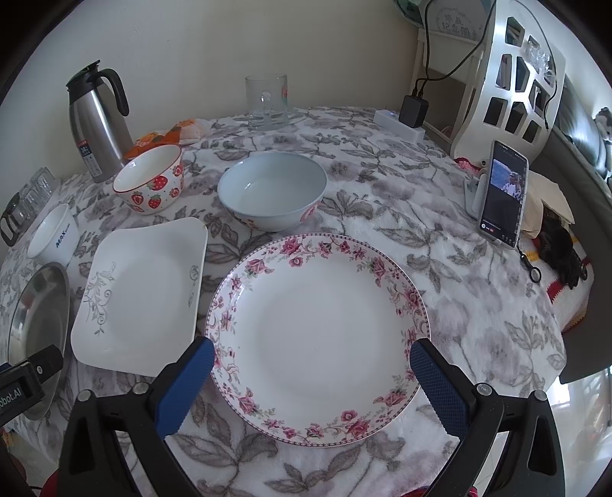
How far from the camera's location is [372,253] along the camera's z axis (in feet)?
0.70

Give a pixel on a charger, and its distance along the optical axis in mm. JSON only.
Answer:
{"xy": [414, 111], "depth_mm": 357}

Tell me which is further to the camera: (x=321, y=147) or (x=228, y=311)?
(x=321, y=147)

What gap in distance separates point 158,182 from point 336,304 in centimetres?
25.4

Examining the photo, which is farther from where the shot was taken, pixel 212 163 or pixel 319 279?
pixel 212 163

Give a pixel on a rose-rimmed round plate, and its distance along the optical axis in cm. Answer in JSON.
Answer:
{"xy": [317, 336], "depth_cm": 19.3}

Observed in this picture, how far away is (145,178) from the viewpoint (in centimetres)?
29.1

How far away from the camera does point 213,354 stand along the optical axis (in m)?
0.10

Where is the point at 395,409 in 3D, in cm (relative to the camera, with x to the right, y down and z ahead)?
(6.2, 10.1, 14.0)

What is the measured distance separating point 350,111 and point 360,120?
0.225 feet

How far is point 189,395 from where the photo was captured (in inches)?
2.94

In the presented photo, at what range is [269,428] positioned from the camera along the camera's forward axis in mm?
133

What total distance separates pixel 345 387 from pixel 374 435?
0.05 m

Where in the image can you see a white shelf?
[512, 76]

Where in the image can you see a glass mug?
[266, 100]

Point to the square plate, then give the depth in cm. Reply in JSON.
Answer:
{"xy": [142, 295], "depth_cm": 20.3}

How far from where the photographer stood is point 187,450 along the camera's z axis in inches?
5.20

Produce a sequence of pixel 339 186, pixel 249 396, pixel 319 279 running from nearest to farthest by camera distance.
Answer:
pixel 249 396
pixel 319 279
pixel 339 186

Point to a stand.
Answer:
[472, 196]

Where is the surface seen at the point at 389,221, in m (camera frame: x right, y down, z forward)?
(0.095, -0.057, 0.268)

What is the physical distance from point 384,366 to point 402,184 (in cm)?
25.4

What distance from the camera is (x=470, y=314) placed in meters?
0.21

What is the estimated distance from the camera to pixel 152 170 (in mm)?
292
